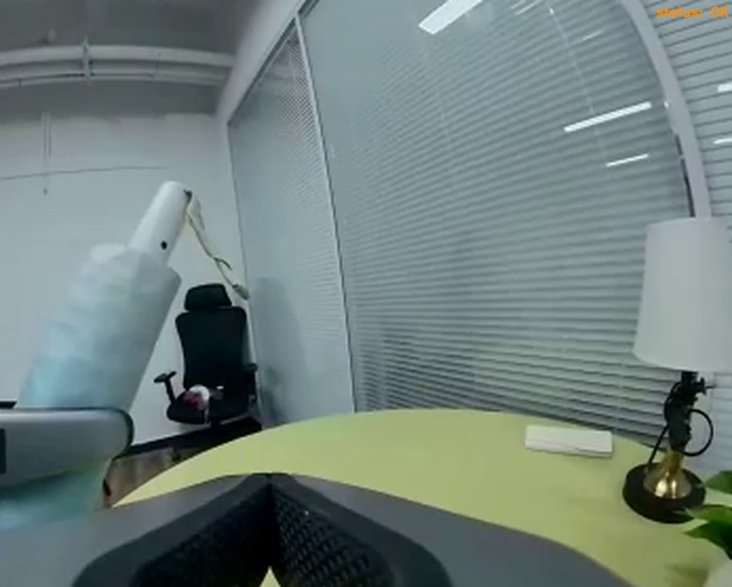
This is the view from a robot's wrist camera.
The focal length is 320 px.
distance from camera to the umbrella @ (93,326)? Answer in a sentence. Seen from the camera, the umbrella @ (93,326) lies at a depth of 0.4 feet.
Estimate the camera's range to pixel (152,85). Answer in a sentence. Pixel (152,85) has a depth from the camera of 6.2 feet.
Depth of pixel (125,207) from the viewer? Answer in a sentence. In camera coordinates, pixel (125,207) has a depth of 5.7 feet.
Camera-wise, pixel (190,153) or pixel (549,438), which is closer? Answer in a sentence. Between pixel (190,153) and pixel (549,438), the lens is nearest to pixel (549,438).
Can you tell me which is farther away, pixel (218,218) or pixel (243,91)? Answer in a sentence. Ranking pixel (218,218) and pixel (243,91) by depth, the farther comes out as pixel (218,218).
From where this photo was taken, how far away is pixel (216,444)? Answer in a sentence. The camera sees pixel (216,444) at a depth of 6.1 feet.
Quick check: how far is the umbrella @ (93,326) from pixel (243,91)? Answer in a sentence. Between the umbrella @ (93,326) and pixel (243,91), the distance is 7.0 feet.
